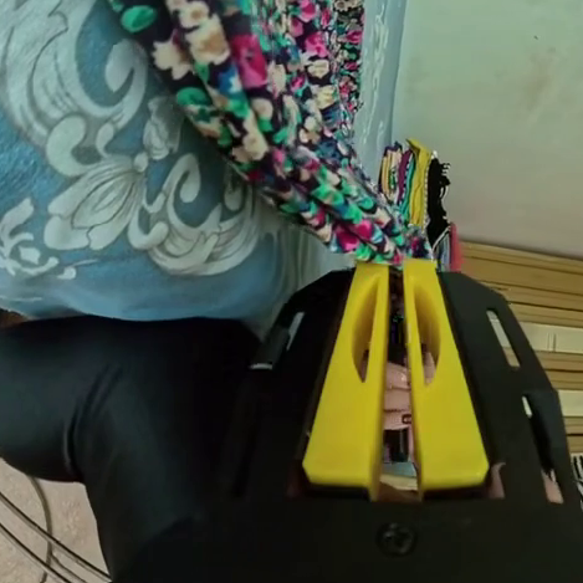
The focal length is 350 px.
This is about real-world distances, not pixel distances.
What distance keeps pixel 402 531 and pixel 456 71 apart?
149.6 cm

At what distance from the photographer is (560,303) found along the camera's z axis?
1.882 metres

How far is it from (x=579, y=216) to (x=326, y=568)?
230.6cm

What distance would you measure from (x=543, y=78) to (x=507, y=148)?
436mm

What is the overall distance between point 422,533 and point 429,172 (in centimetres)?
146.8

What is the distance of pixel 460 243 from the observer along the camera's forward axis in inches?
84.82

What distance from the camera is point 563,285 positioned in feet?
6.221

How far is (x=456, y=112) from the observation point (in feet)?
4.202

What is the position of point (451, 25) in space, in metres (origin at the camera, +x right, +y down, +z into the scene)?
(0.497, -0.944, 0.920)

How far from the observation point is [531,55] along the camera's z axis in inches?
34.73

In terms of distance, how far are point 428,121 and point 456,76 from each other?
11.35 inches

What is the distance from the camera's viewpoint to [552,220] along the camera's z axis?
1.688 metres

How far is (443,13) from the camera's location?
2.919ft

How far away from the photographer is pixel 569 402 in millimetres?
1717

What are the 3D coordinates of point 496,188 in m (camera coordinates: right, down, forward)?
(1.094, -0.573, 1.627)

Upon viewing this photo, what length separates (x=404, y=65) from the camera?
1.155 metres

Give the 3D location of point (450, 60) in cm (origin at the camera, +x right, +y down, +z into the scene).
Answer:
(55.0, -88.9, 105.5)
